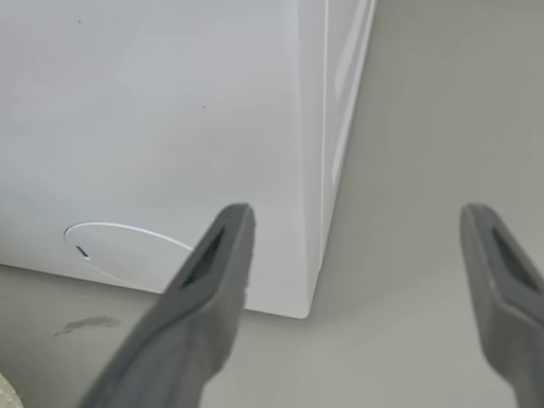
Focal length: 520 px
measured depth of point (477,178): 51.9 centimetres
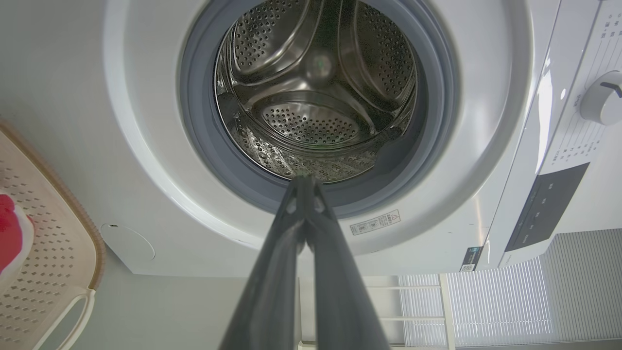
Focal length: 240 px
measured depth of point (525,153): 29.3 centimetres
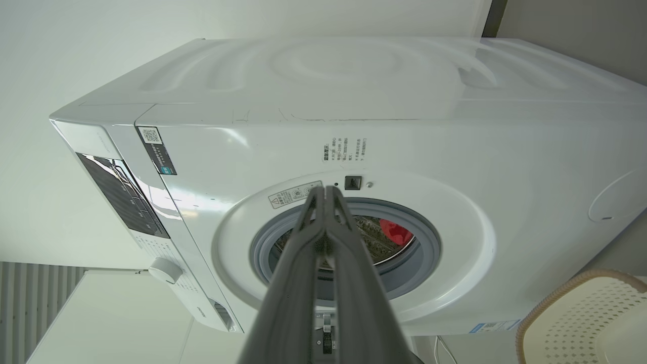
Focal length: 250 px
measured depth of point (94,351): 116.4 centimetres
